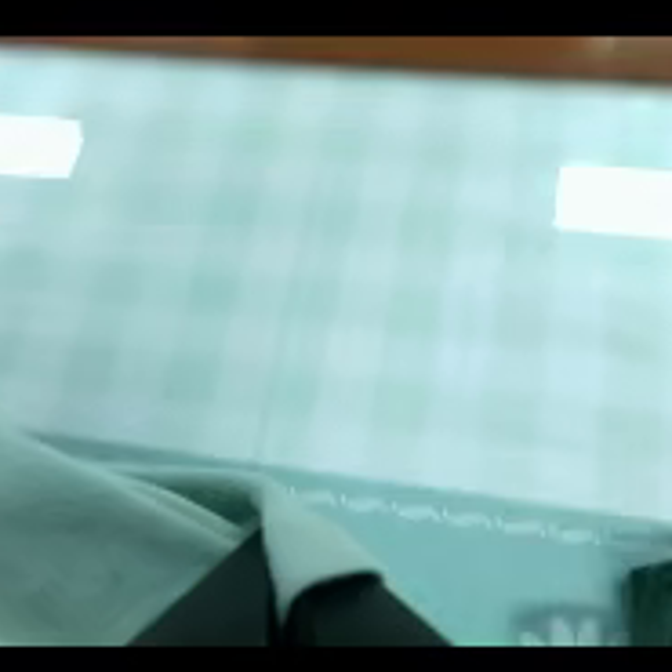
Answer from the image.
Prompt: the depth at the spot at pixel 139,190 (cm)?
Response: 68.9 cm or so.

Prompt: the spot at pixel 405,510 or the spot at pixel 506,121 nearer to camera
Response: Going with the spot at pixel 405,510.

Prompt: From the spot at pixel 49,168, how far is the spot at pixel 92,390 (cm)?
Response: About 21.2 cm, straight-line.

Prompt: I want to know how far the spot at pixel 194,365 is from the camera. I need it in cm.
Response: Maybe 61.8 cm.

